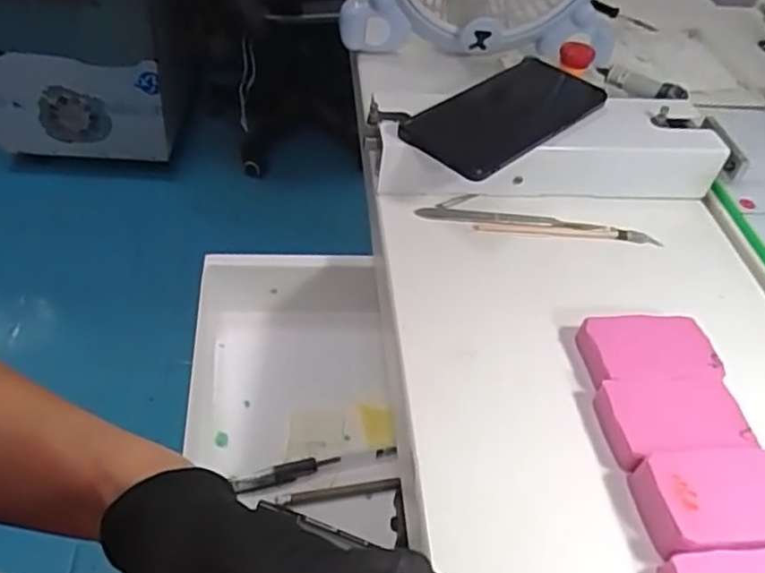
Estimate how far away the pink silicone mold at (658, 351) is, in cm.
38.9
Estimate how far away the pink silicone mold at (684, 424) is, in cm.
35.5
